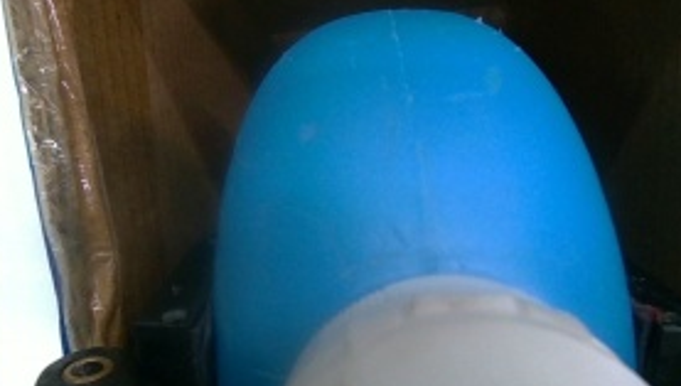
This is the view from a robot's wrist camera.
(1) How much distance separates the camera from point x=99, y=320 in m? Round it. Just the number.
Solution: 0.08
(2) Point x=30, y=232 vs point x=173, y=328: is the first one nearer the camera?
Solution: No.
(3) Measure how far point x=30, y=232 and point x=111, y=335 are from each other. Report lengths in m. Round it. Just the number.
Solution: 0.20
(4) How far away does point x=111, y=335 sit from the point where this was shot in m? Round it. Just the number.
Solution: 0.08
